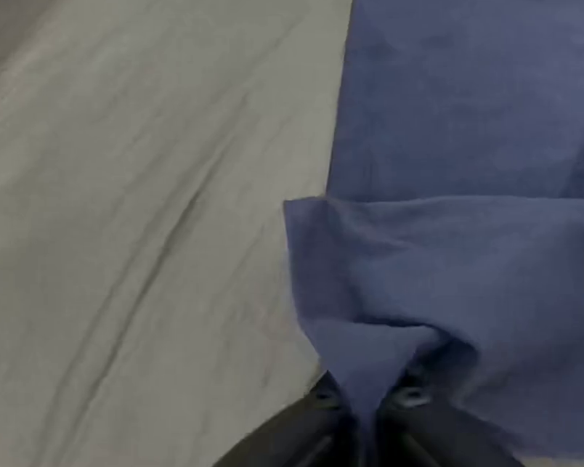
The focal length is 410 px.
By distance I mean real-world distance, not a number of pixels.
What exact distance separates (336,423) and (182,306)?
0.09m

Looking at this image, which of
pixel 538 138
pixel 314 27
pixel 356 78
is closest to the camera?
pixel 538 138

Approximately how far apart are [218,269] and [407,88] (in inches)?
5.32

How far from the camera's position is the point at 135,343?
0.504 feet

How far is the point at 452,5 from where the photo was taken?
0.24 m

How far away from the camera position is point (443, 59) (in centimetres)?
21.6

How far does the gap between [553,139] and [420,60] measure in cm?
8.9

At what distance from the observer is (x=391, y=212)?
0.17 m

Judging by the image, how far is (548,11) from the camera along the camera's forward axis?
0.24m

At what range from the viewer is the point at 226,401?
0.14 meters

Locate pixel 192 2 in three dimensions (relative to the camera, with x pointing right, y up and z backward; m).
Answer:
(-0.079, 0.167, -0.269)

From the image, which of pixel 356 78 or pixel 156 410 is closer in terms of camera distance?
pixel 156 410

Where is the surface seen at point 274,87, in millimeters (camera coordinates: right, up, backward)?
(-11, 78, -214)

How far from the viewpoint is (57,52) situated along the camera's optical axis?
0.854ft

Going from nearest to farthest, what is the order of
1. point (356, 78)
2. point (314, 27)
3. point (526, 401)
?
point (526, 401)
point (356, 78)
point (314, 27)

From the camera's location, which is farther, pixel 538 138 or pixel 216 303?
pixel 538 138

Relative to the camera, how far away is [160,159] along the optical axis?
19.7 centimetres

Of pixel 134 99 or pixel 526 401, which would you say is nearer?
pixel 526 401

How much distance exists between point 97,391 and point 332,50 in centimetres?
21.1

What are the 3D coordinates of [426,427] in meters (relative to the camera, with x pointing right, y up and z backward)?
(0.027, -0.041, -0.078)

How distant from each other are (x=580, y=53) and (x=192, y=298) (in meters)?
0.28

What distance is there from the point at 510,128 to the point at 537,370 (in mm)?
123

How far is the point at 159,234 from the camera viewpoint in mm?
177
